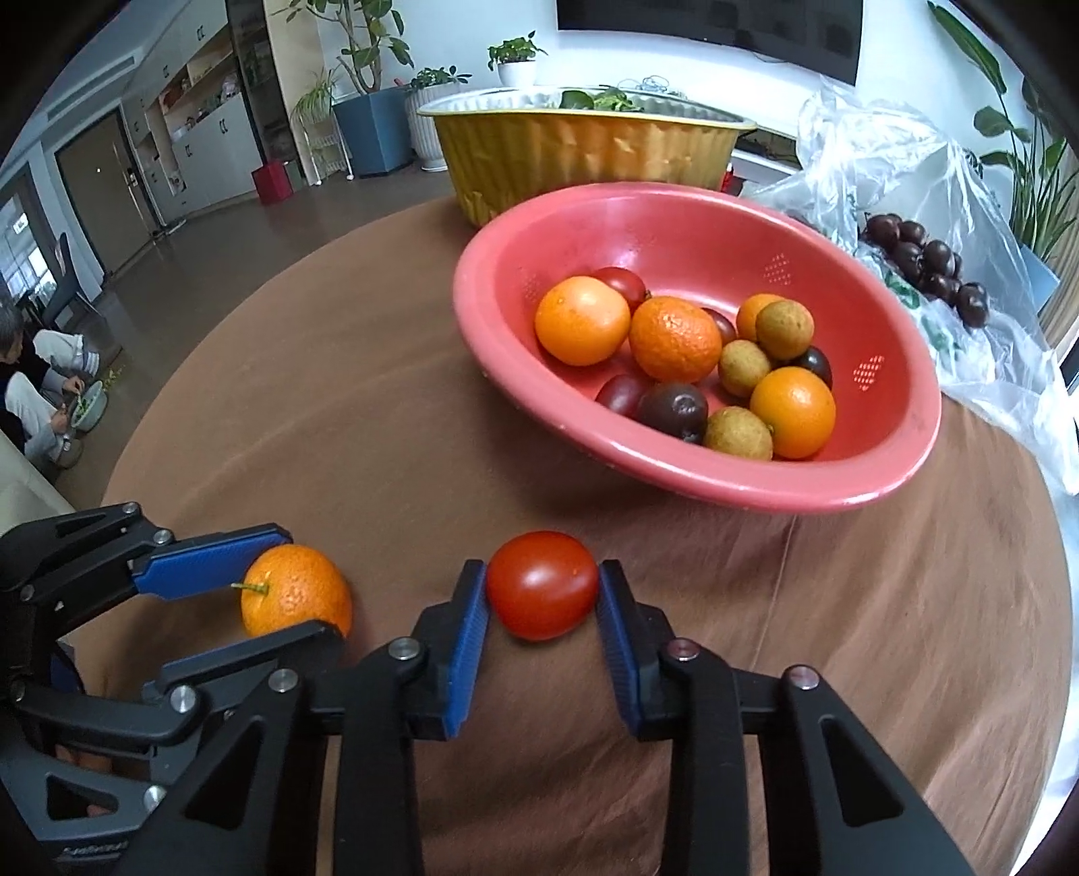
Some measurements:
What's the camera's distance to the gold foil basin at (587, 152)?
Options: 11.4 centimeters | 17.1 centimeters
17.1 centimeters
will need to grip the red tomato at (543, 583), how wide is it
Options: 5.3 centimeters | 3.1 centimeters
3.1 centimeters
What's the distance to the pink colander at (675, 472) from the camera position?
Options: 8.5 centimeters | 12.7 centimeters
8.5 centimeters
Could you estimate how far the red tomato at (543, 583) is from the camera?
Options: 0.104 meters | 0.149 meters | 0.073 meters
0.104 meters
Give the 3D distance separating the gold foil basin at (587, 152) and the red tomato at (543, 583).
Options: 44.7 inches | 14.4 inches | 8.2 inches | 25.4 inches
8.2 inches
